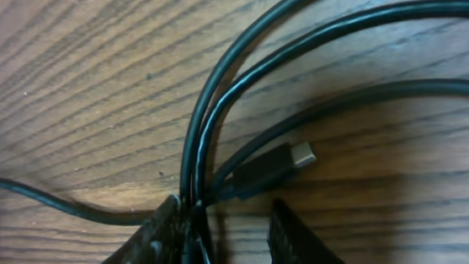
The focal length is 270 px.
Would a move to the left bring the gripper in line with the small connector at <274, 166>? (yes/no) no
